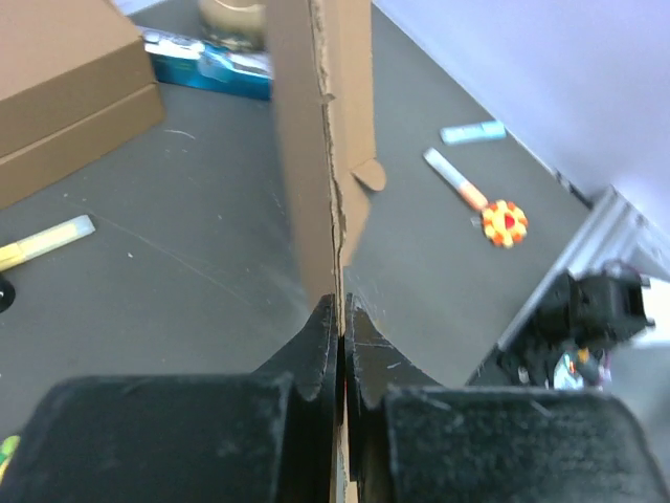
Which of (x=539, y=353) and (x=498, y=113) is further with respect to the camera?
(x=498, y=113)

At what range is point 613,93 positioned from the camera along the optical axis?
0.610m

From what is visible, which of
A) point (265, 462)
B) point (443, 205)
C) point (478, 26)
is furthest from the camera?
point (478, 26)

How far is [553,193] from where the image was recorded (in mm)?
683

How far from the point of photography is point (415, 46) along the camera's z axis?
718 millimetres

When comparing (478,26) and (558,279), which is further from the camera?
(478,26)

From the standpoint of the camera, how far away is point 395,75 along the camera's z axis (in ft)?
2.234

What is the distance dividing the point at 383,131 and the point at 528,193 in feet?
0.851

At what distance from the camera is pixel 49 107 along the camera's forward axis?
16.31 inches

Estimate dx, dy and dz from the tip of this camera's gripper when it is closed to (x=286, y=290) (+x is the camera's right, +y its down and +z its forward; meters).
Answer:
(-0.068, 0.029, 0.361)

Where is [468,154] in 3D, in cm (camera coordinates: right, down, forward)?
(20.8, -15.8, 66.3)

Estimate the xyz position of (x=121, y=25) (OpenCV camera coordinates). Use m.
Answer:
(-0.235, -0.244, 0.436)

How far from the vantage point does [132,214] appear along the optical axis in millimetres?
494

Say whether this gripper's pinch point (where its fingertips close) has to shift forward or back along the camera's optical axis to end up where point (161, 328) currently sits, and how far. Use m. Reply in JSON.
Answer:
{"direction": "forward", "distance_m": 0.310}

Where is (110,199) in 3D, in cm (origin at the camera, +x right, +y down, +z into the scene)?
(-28.0, -6.4, 49.4)

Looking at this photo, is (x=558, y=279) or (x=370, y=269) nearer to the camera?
(x=370, y=269)

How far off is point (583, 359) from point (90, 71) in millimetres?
715

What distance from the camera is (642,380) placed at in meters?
0.597

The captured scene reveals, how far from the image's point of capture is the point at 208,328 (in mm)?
472

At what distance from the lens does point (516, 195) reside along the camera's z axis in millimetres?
660

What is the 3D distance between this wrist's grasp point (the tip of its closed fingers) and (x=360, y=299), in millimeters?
383

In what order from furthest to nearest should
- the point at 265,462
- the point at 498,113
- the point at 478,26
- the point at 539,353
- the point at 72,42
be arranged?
1. the point at 498,113
2. the point at 478,26
3. the point at 539,353
4. the point at 72,42
5. the point at 265,462

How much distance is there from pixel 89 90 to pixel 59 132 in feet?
0.190

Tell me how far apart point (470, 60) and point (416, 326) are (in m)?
0.500

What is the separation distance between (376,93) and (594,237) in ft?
1.405

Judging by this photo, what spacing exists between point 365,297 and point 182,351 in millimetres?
230

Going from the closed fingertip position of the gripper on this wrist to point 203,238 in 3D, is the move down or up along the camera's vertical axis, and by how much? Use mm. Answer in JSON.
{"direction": "up", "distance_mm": 36}
